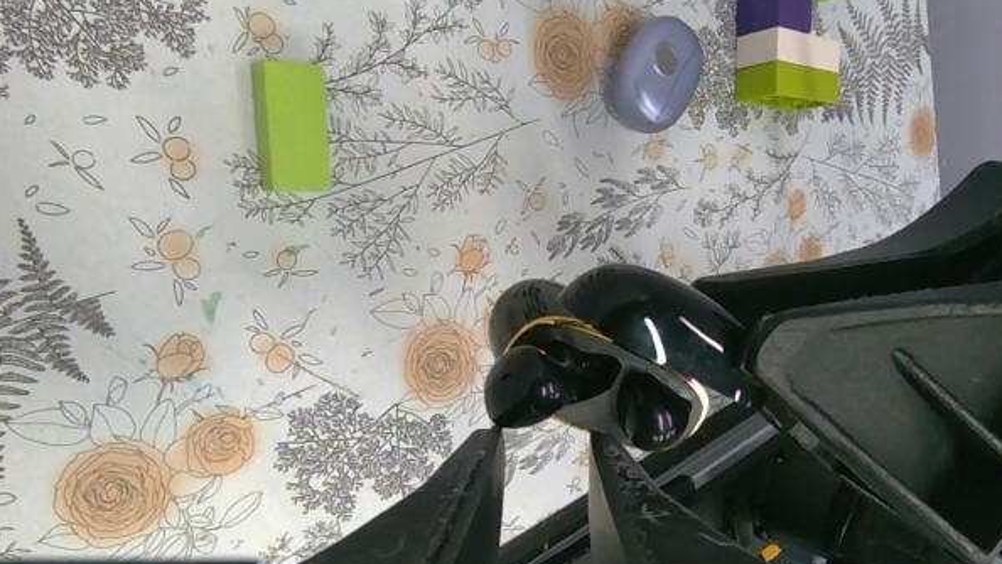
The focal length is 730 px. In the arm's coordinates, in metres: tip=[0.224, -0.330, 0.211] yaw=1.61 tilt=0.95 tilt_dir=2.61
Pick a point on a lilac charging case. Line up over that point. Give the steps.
Lilac charging case: at (657, 73)
Going straight down, the gripper lands at: (263, 351)
Gap right in the image: about 0.198 m
Gap up in the image: about 0.138 m
Image right, in the arm's axes = (cos(yaw), sin(yaw)) = (cos(1.61), sin(1.61)) = (-0.039, 0.999)
Image up, in the arm's axes = (-sin(yaw), cos(yaw)) = (-0.999, -0.039)
Move = gap right * image right + gap up * image up = 0.198 * (-0.039, 0.999) + 0.138 * (-0.999, -0.039) = (-0.146, 0.192) m
Goal = tip + move = (0.224, -0.330) + (-0.146, 0.192) = (0.078, -0.138) m
Length of the move = sqrt((-0.146)^2 + 0.192^2) = 0.241 m
Lined up already (within 0.02 m)? 0.241 >= 0.02, so no
